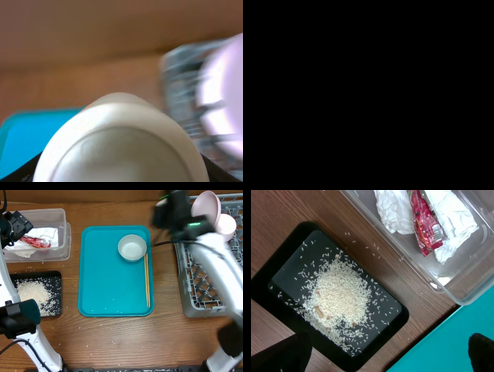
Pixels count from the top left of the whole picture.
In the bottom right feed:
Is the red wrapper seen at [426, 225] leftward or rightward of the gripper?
right
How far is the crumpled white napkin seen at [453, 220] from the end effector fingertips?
29.5 cm
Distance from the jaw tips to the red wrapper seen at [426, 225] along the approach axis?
25.7 cm
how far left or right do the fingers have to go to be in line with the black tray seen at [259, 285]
left 26.2 cm
